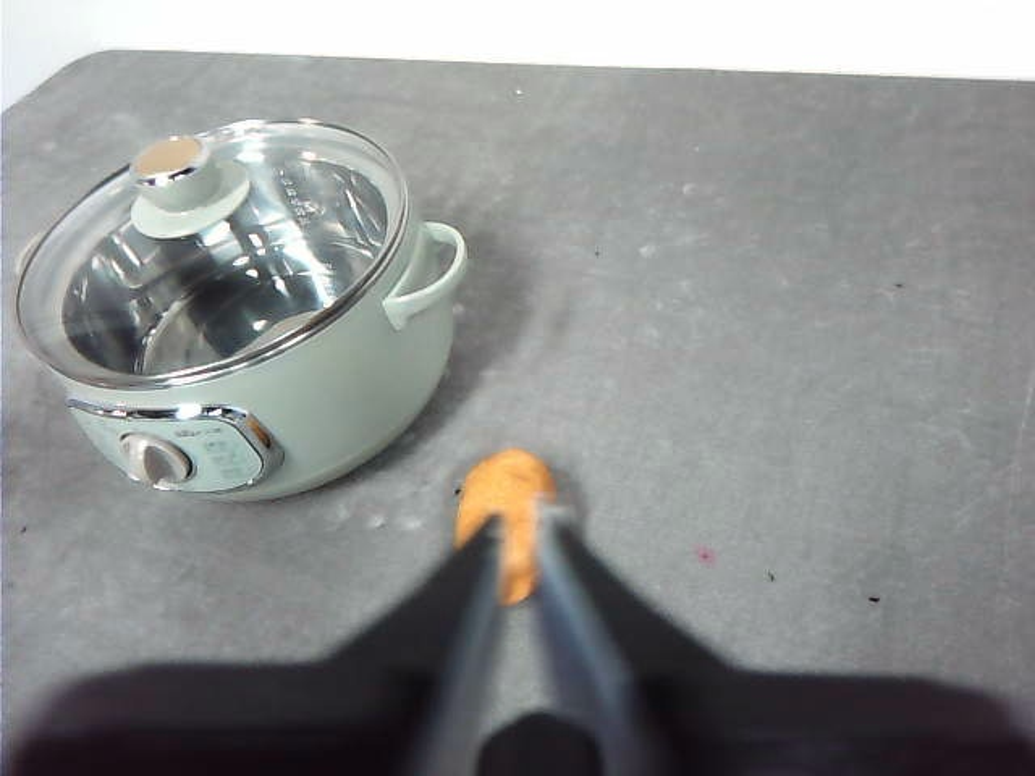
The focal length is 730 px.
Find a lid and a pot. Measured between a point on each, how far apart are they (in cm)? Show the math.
Lid: at (238, 235), depth: about 53.1 cm
Pot: at (235, 307), depth: about 55.1 cm
Offset in the image plane: about 5.2 cm
Depth offset = 55.1 - 53.1 = 2.0 cm
Distance = sqrt(offset in the image plane^2 + depth offset^2) = sqrt(5.2^2 + 2.0^2) = 5.6 cm
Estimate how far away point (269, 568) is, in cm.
45.4
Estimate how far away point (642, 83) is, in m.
0.74
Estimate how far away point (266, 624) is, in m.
0.43
